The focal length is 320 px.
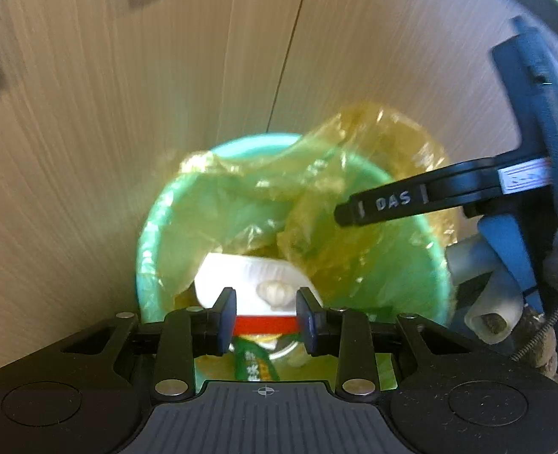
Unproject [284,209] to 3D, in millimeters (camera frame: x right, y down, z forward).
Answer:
(7, -22, 396)

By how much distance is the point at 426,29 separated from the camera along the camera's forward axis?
22.9cm

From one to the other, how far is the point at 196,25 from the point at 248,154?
16.7 centimetres

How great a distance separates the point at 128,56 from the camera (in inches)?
5.88

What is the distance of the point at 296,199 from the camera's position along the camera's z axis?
0.381m

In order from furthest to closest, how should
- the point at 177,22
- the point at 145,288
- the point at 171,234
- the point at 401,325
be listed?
the point at 171,234 → the point at 145,288 → the point at 177,22 → the point at 401,325

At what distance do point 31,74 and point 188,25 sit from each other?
0.125 meters

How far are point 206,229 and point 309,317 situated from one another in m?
0.260

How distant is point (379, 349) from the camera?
92 millimetres

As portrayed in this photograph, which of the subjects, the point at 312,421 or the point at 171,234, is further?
the point at 171,234

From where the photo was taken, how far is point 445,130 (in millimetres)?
303

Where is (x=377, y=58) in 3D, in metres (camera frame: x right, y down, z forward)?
(0.100, -0.167, 0.273)

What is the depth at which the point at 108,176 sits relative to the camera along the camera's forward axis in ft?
0.637

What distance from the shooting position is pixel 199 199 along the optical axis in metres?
0.324

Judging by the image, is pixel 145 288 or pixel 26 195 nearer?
pixel 26 195

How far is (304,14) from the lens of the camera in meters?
0.261

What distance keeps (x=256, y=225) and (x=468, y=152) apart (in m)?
0.277
